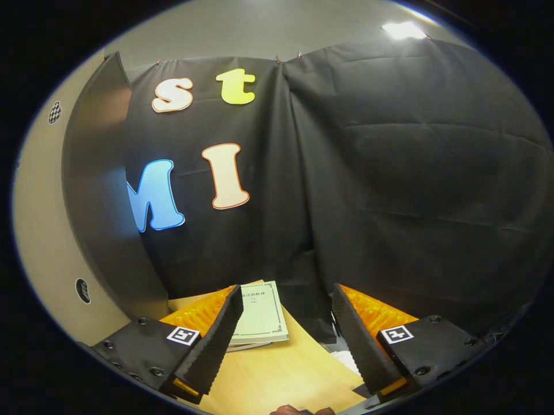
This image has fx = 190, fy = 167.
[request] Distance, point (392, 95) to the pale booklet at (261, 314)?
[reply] 0.900 m
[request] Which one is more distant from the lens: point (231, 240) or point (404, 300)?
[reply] point (231, 240)
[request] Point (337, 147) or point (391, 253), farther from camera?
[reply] point (337, 147)
